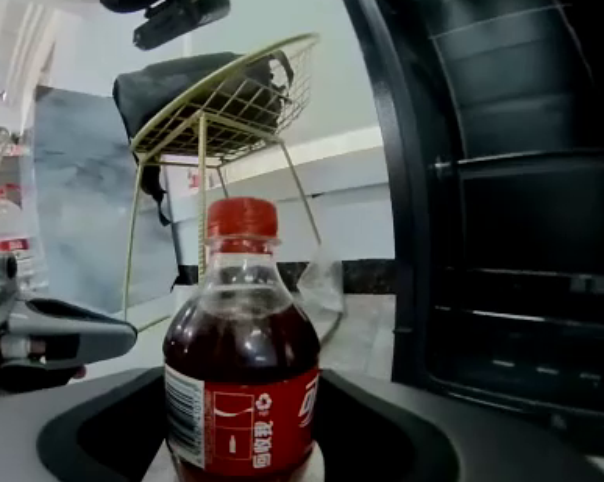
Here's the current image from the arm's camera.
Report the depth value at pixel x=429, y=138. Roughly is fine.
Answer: 23 centimeters.
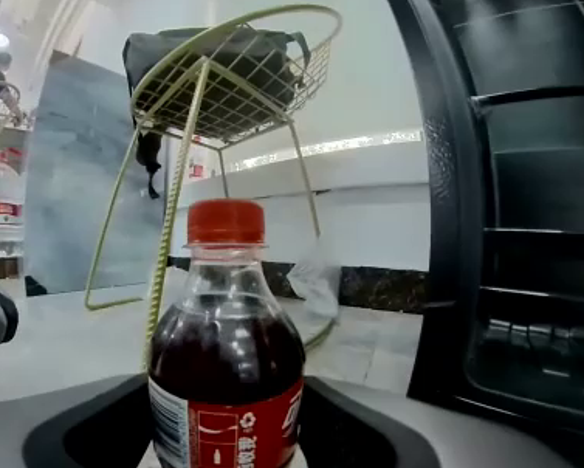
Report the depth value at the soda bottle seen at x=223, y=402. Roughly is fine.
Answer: 5 centimeters.
